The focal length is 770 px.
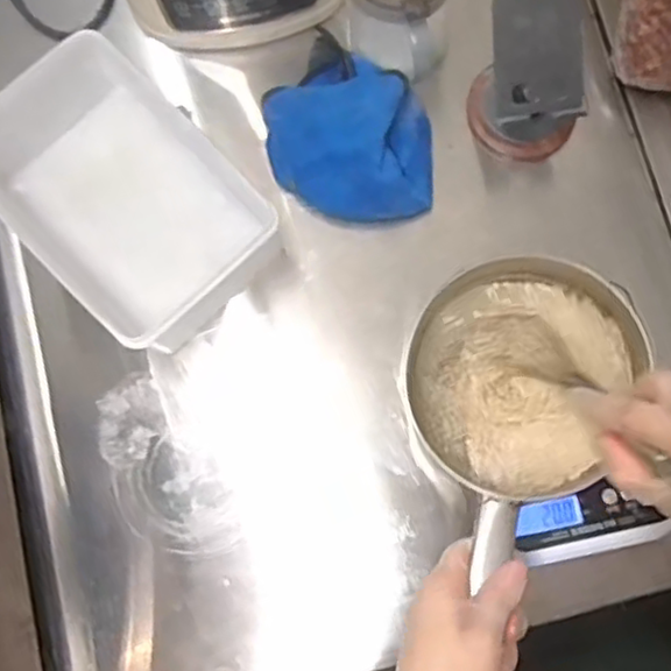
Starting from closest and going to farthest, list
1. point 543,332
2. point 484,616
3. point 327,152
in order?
point 484,616 < point 543,332 < point 327,152

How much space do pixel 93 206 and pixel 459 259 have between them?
305mm

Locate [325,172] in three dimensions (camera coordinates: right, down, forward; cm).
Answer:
(-0.6, -12.8, 61.4)

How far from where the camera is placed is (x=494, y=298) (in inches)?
21.67

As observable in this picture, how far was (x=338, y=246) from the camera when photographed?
64.7cm

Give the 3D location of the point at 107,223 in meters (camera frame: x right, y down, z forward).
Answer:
(-0.184, -0.091, 0.653)

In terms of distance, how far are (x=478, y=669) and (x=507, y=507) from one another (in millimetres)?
105

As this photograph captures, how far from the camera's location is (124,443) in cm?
61.8

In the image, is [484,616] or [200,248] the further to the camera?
[200,248]

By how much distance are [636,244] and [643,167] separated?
0.221 feet

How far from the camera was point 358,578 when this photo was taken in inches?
24.04

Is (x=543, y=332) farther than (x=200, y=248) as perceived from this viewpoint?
No

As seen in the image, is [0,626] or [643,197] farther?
[643,197]

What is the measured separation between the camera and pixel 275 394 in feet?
2.097

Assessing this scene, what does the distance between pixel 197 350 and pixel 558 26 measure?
14.69 inches

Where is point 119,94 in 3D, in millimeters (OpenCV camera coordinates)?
(-181, -203, 681)

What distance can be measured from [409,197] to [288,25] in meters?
0.184

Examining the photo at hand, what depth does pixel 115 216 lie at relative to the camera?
2.151 ft

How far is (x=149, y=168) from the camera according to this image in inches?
26.28

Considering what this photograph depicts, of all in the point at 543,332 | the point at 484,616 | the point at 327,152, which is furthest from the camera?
the point at 327,152

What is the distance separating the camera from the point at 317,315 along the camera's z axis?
650 mm

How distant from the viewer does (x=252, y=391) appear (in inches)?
25.03

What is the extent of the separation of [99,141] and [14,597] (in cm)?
36.7
